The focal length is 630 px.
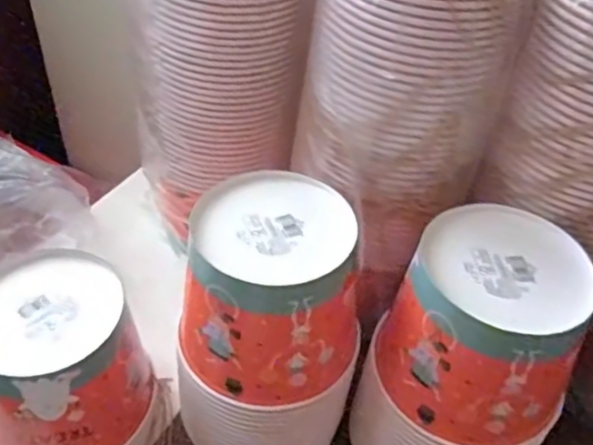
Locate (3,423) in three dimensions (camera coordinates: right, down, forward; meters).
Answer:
(-0.242, 0.166, 0.522)

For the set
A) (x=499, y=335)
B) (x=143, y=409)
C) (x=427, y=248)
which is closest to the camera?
(x=499, y=335)

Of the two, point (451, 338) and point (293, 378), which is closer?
point (451, 338)

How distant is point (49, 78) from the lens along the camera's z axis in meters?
1.294

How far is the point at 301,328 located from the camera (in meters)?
0.479

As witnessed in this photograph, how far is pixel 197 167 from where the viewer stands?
2.323ft

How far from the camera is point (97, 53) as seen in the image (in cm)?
137.0

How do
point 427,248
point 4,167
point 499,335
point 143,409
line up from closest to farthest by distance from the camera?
point 499,335 → point 427,248 → point 143,409 → point 4,167

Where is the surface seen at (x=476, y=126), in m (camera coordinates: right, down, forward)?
(0.152, -0.081, 0.529)

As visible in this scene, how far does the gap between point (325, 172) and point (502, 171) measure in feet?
0.523

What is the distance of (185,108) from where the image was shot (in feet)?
2.168

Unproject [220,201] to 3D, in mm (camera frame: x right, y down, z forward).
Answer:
(-64, -18, 527)

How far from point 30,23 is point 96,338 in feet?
2.882

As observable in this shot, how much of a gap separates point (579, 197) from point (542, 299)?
0.102 meters

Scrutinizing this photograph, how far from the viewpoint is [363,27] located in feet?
1.545

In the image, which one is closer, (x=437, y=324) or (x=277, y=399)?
(x=437, y=324)

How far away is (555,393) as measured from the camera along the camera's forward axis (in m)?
0.510

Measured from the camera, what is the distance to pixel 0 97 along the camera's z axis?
119.8 centimetres

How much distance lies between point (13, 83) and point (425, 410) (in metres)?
1.055

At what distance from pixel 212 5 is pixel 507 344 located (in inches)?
15.43

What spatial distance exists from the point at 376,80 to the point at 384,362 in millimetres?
240

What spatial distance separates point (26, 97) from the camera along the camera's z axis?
125.7 cm

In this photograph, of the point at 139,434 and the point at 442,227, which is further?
the point at 139,434
